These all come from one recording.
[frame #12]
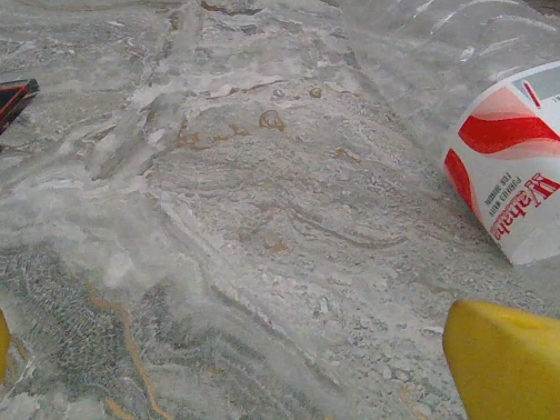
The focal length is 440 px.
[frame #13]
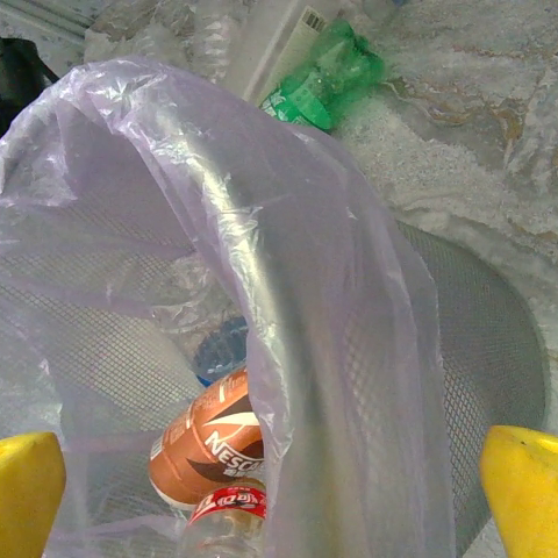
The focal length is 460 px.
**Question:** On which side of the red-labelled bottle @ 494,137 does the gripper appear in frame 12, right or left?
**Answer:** Left

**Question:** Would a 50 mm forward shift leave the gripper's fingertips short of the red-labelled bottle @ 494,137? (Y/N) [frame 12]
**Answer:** Y

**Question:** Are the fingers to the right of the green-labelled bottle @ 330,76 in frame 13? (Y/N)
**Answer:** N

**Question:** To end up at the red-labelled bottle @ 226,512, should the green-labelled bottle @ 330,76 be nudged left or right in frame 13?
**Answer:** Left

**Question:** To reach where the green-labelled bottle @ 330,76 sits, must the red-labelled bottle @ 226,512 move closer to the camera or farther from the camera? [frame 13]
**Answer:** Farther

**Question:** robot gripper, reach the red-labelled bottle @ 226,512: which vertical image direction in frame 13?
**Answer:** Down

